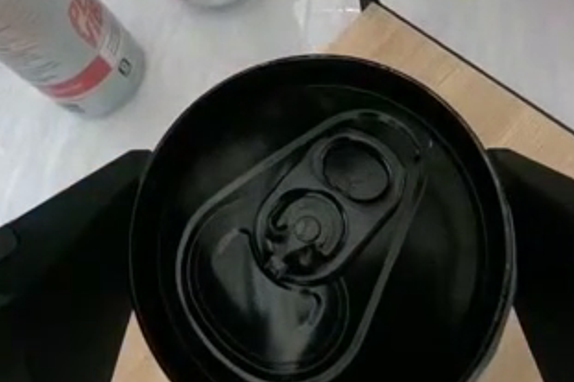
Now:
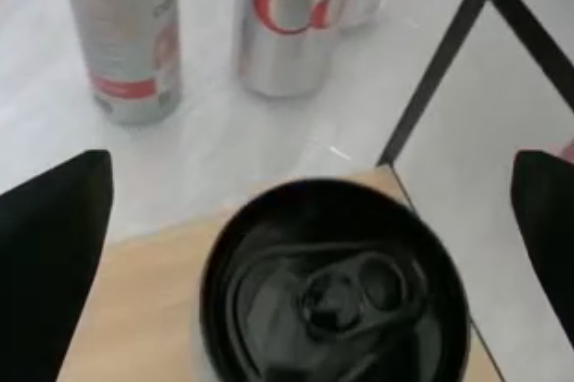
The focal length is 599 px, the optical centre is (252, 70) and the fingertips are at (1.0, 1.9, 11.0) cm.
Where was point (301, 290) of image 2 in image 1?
[259, 240]
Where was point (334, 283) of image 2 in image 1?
[295, 206]
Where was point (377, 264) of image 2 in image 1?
[344, 145]
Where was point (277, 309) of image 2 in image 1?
[249, 283]
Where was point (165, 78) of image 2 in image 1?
[111, 49]
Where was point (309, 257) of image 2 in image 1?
[256, 187]
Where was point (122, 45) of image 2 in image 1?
[38, 43]
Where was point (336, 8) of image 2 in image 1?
out of view
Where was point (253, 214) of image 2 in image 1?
[169, 174]
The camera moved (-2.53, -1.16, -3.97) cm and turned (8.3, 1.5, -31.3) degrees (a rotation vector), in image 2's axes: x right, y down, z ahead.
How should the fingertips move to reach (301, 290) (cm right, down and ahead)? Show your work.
Match in image 1: (259, 240)
Lens distortion: small
With the camera's turn undone = (259, 240) rotated by (-8.3, -1.5, 31.3) degrees = (126, 308)
Shift in x = 126 − 301 = -175 px
Pixels from centre = 126 − 252 = -126 px
Depth = (focal length × move right − pixels from centre × move ahead) / shift = (599 × (-2.53) − (-126) × (-3.97)) / (-175) = (-1515.47 − 500.22) / (-175) = -2015.69 / (-175) = 11.5 cm
Right of the camera = (x − centre x) × depth / focal length = (301 − 252) × 11.5 / 599 = 0.9 cm
Down from the camera = (y − centre y) × depth / focal length = (290 − 70) × 11.5 / 599 = 4.2 cm
From the fingertips = (right, down, depth) − fingertips = (0.9, 4.2, 11.5) − (1.0, 1.9, 11.0) = (-0.1, 2.3, 0.5) cm
Is that point where the fingertips would close? no
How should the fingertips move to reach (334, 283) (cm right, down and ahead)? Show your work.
Match in image 1: (295, 206)
Lens distortion: small
With the camera's turn undone = (295, 206) rotated by (-8.3, -1.5, 31.3) degrees = (177, 295)
Shift in x = 177 − 334 = -157 px
Pixels from centre = 177 − 252 = -75 px
Depth = (focal length × move right − pixels from centre × move ahead) / shift = (599 × (-2.53) − (-75) × (-3.97)) / (-157) = (-1515.47 − 297.75) / (-157) = -1813.22 / (-157) = 11.5 cm
Right of the camera = (x − centre x) × depth / focal length = (334 − 252) × 11.5 / 599 = 1.6 cm
Down from the camera = (y − centre y) × depth / focal length = (283 − 70) × 11.5 / 599 = 4.1 cm
From the fingertips = (right, down, depth) − fingertips = (1.6, 4.1, 11.5) − (1.0, 1.9, 11.0) = (0.6, 2.2, 0.5) cm
Is that point where the fingertips would close? no
